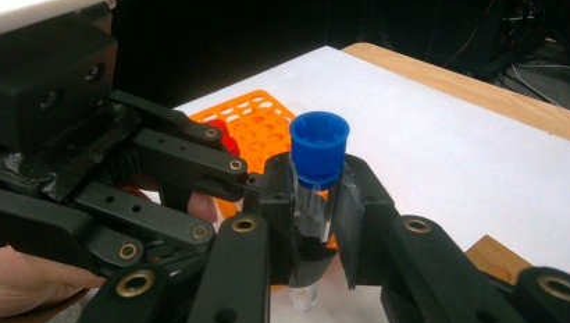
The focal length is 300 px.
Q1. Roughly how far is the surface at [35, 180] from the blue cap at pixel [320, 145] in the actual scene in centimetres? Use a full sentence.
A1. The surface at [35, 180] and the blue cap at pixel [320, 145] sit about 9.7 cm from each other.

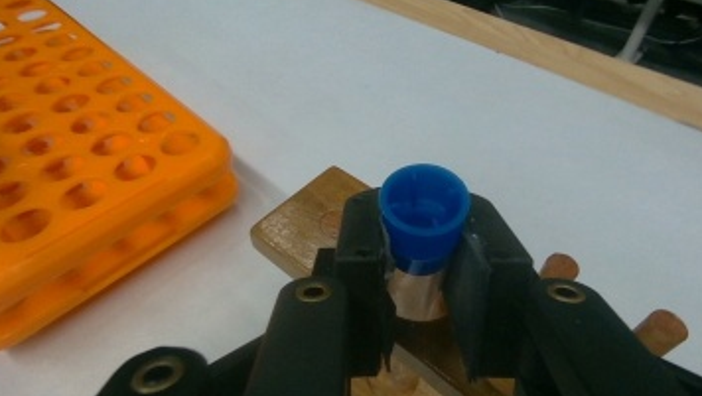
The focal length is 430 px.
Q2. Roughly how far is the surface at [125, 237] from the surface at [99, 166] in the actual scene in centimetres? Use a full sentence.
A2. The surface at [125, 237] and the surface at [99, 166] sit about 3.3 cm from each other.

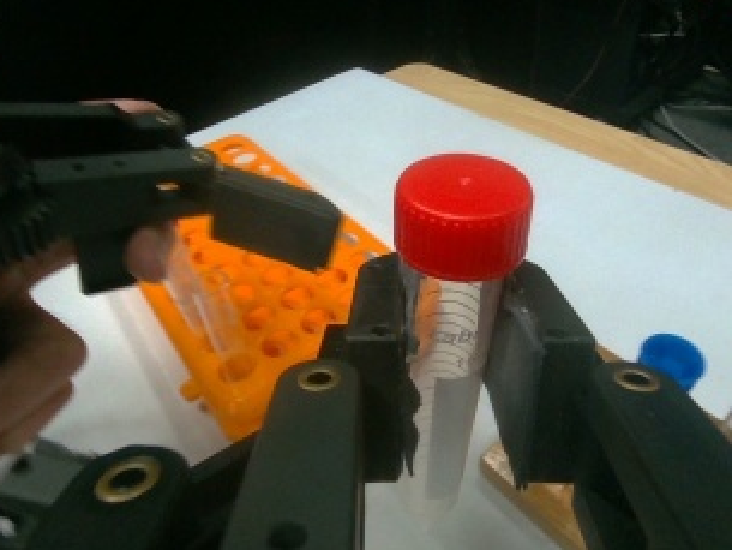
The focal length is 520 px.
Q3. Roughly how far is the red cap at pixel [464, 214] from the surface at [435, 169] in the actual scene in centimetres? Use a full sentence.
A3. The red cap at pixel [464, 214] and the surface at [435, 169] sit about 1.0 cm from each other.

